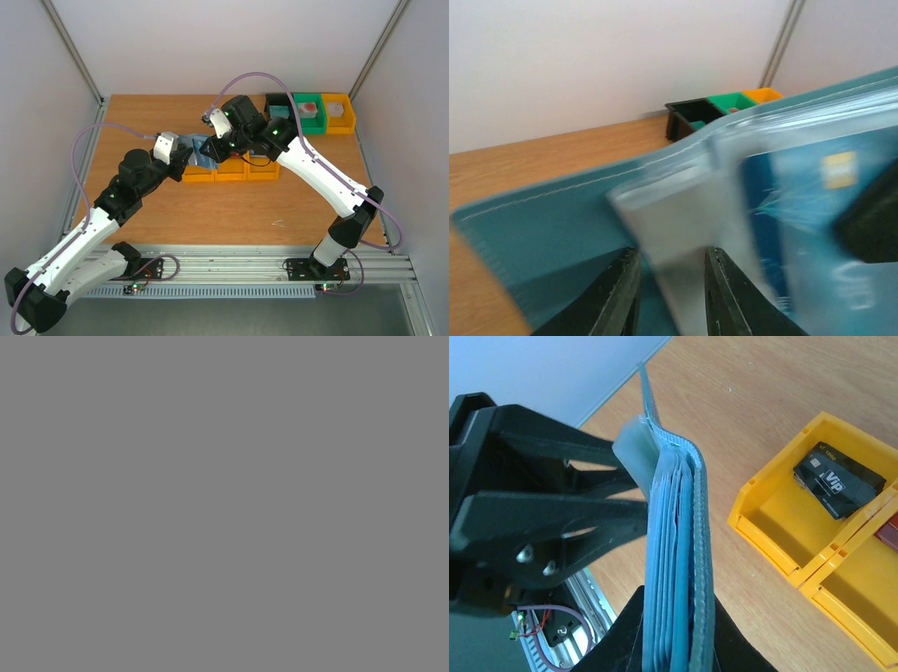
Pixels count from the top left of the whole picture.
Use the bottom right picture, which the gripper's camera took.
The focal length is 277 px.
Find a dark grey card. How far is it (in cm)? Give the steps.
Location: (838, 479)
Edges: (817, 498), (855, 461)
Size in the image = sqrt((855 - 817)^2 + (498 - 461)^2) = 53 px
Actual size ≈ 6.6 cm
Depth = focal length * actual size / size in the image = 277 * 6.6 / 53 = 34.5 cm
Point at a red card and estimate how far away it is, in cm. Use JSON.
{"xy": [887, 531], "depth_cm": 32.2}
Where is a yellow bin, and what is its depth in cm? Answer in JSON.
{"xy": [764, 525], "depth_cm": 38.6}
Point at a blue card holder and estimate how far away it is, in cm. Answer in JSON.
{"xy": [680, 518], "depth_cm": 6.9}
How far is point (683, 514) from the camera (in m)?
0.069
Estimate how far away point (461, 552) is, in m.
0.098
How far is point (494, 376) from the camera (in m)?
0.492
